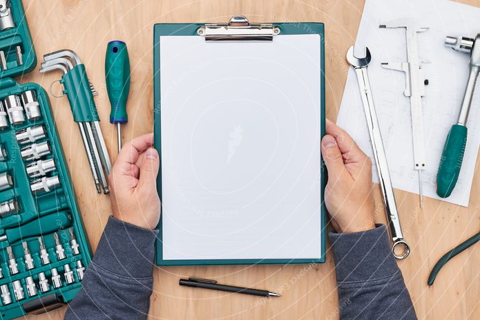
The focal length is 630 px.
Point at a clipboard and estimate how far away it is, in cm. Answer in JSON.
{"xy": [164, 142], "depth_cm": 87.6}
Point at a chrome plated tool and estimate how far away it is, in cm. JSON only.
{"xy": [378, 151], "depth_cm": 89.4}
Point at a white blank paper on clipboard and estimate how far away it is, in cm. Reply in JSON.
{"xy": [240, 148], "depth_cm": 88.0}
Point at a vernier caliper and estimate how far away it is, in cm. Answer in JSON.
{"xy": [413, 90], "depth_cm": 89.1}
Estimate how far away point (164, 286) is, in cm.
89.4
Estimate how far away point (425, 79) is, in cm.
89.8
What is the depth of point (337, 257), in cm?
87.8
